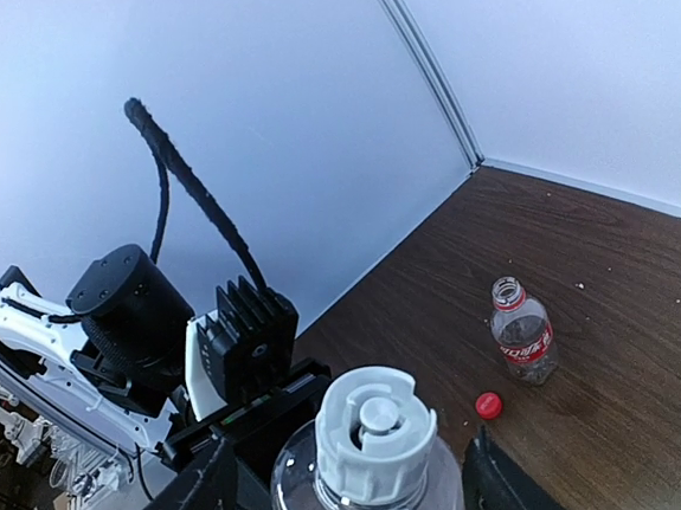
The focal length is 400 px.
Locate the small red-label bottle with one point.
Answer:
(524, 336)

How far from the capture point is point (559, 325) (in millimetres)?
454

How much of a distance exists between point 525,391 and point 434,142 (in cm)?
54.9

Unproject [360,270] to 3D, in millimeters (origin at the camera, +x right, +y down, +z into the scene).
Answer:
(41, 31, 816)

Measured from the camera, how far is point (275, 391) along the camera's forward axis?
0.197 meters

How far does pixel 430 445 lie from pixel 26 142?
2.230 ft

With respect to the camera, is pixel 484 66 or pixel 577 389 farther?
pixel 484 66

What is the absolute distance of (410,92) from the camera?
0.745m

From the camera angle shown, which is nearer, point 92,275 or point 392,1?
point 92,275

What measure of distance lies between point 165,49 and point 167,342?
0.520 metres

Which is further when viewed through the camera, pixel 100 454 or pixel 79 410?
pixel 100 454

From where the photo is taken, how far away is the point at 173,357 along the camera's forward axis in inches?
8.75

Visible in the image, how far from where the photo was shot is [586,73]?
0.449 meters

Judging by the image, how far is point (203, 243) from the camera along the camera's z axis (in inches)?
26.10

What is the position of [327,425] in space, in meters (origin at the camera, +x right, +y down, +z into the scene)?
(-0.003, 0.043, 0.094)

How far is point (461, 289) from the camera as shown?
597 millimetres

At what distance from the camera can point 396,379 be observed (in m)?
0.103

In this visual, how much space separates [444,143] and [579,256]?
0.410 meters

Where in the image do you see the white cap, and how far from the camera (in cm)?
[374,434], 9.3 cm
